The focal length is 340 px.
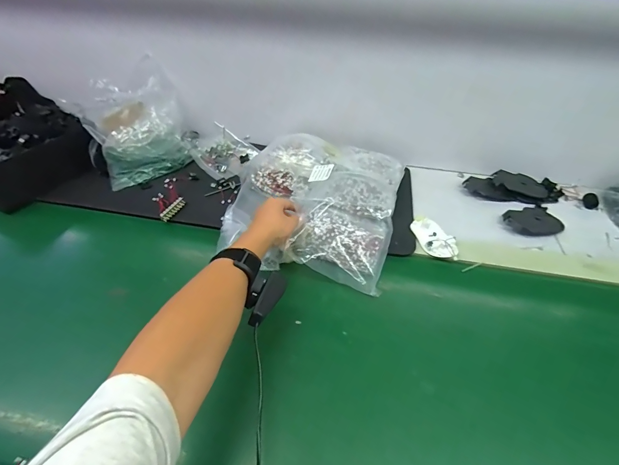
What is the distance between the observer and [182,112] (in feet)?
2.61

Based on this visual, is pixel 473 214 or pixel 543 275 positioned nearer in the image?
pixel 543 275

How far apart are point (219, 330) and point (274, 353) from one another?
0.15 meters

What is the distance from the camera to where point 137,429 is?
22.9 cm

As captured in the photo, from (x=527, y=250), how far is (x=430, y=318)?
0.24 m

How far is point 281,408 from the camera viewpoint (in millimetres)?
433

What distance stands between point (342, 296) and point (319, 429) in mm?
183

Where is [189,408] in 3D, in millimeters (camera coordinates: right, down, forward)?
(-101, 147, 281)

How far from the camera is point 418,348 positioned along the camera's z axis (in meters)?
0.49

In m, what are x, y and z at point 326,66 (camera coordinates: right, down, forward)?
(0.043, -0.426, 0.859)

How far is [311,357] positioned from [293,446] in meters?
0.11

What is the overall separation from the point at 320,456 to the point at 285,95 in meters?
0.78

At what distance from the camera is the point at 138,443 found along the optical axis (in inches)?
8.72

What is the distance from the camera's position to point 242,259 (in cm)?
40.5

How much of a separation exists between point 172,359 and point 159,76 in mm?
693

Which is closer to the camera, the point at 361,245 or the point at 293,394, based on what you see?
the point at 293,394

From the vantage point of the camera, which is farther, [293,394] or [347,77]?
[347,77]

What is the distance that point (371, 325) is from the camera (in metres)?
0.50

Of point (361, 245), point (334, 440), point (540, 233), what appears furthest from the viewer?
point (540, 233)

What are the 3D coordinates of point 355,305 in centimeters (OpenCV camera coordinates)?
(7.1, 11.2, 51.7)

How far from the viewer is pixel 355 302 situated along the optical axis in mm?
519

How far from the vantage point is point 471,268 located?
55.5cm

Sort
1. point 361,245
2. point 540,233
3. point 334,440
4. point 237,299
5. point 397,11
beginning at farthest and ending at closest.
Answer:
point 397,11, point 540,233, point 361,245, point 334,440, point 237,299
